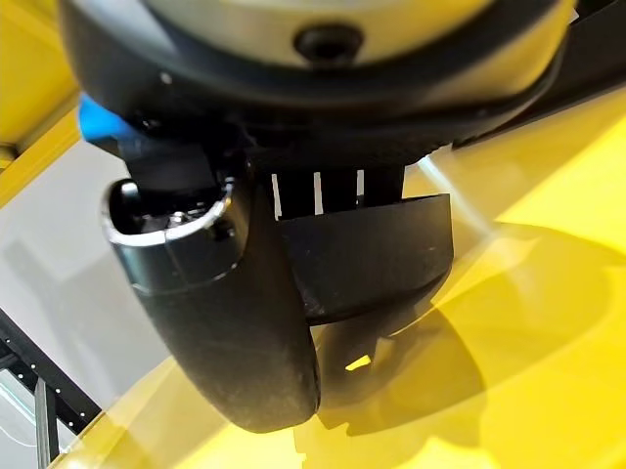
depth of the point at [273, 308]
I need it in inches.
2.6in
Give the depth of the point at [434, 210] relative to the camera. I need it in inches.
4.0in
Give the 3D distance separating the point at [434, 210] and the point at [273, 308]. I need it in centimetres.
6.8cm
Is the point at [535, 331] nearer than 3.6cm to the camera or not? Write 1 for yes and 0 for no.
0
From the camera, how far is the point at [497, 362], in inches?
3.1in
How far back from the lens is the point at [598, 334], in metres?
0.068m
